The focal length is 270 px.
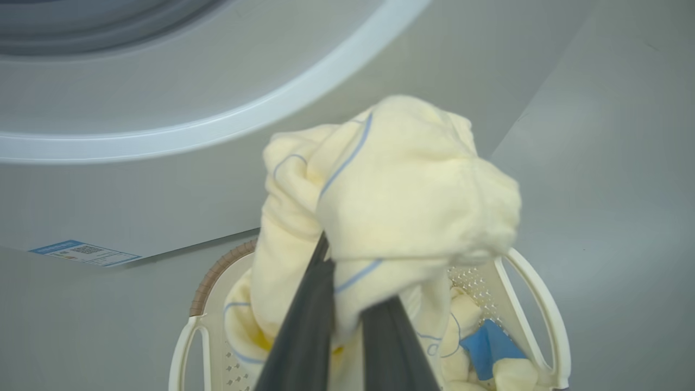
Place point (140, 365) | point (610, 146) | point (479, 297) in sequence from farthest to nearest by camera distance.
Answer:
point (610, 146) → point (140, 365) → point (479, 297)

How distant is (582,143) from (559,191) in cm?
11.1

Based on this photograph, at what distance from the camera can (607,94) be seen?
0.467 m

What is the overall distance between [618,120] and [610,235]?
0.227m

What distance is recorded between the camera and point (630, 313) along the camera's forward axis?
0.319m

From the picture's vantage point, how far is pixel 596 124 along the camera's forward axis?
1.470 feet

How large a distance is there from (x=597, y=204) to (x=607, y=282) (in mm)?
115

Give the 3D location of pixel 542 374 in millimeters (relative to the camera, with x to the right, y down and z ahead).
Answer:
(152, 143, 199)

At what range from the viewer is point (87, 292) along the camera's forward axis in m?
0.427

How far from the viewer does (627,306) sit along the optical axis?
12.73 inches

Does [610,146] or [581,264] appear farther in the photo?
[610,146]

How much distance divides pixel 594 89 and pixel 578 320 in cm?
41.7

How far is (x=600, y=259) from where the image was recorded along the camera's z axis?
1.157ft

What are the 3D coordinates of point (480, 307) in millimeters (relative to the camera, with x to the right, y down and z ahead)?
(135, 117, 265)

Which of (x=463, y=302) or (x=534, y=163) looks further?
(x=534, y=163)

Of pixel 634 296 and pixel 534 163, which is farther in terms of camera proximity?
pixel 534 163

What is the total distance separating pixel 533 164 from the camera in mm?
429

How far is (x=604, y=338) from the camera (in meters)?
0.312

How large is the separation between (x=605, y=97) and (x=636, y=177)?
6.53 inches

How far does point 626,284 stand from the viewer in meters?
0.334

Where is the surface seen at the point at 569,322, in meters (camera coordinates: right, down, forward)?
(0.282, 0.168, 0.326)

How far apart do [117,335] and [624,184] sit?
32.08 inches

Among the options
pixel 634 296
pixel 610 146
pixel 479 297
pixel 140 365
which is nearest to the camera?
pixel 479 297
